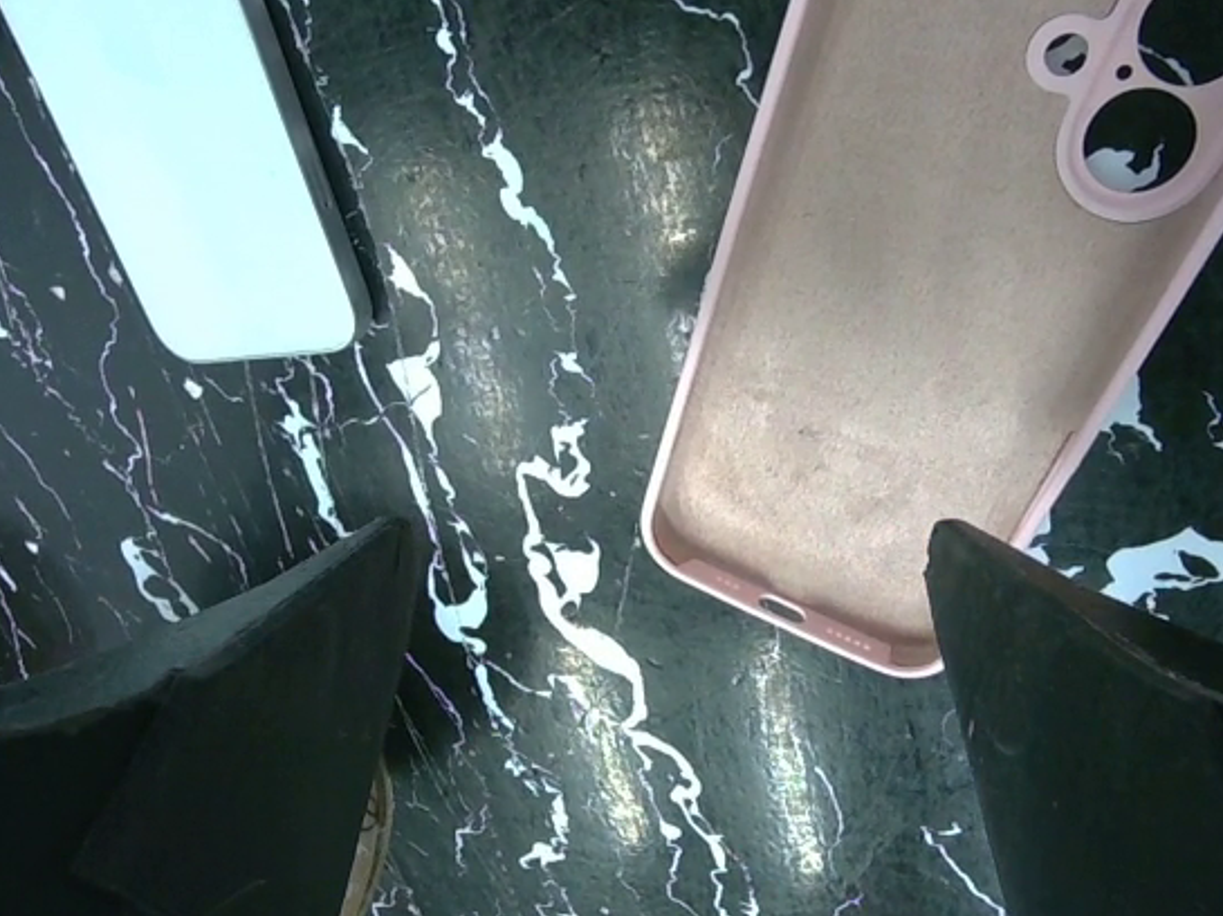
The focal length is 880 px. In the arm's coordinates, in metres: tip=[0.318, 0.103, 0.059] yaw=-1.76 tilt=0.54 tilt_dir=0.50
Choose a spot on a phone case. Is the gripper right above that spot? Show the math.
Phone case: at (932, 310)
Where the gripper would land: (749, 423)
Gap right in the picture ≈ 0.034 m
Gap up in the picture ≈ 0.029 m
Picture right, in the arm's axes = (cos(yaw), sin(yaw)) = (cos(-1.76), sin(-1.76)) = (-0.188, -0.982)
Picture up, in the arm's axes = (-sin(yaw), cos(yaw)) = (0.982, -0.188)
Move = gap right × picture right + gap up × picture up = 0.034 × (-0.188, -0.982) + 0.029 × (0.982, -0.188) = (0.022, -0.039) m
Target = tip + move = (0.318, 0.103) + (0.022, -0.039) = (0.340, 0.064) m
Length of the move = √(0.022² + (-0.039)²) = 0.045 m
Lined up (within 0.02 m)? 0.045 ≥ 0.02, so no
